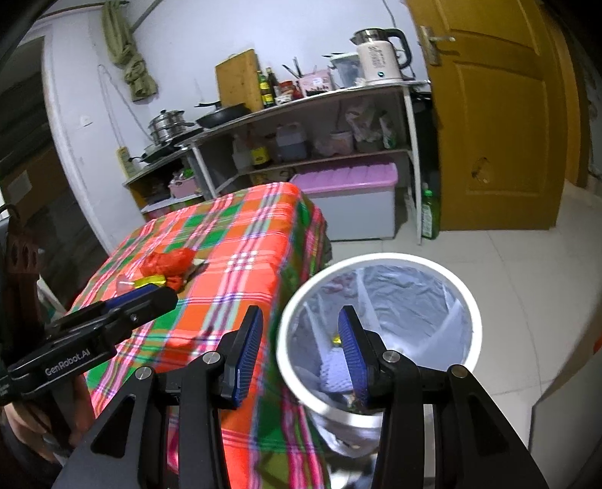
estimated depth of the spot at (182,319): 26.2 cm
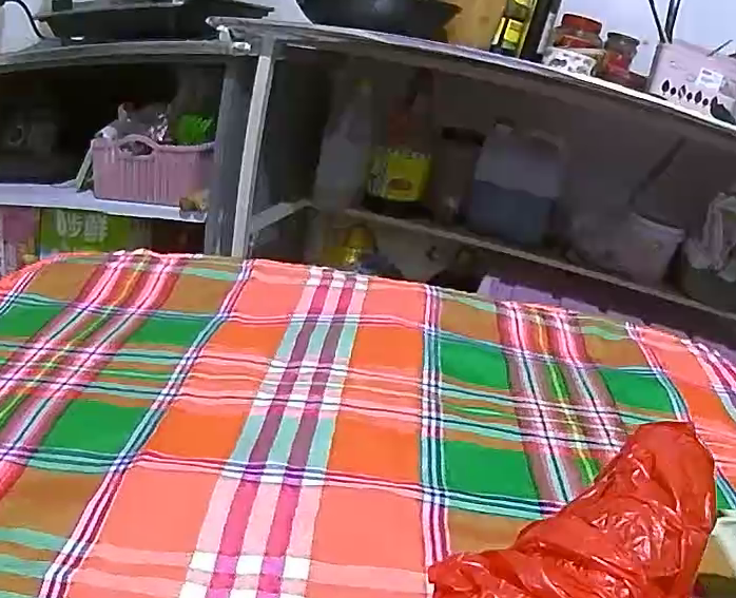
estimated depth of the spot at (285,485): 25.5 cm
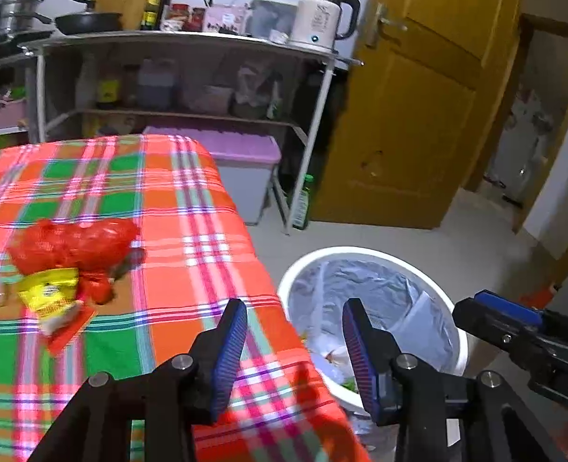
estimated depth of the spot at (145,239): 26.2 cm
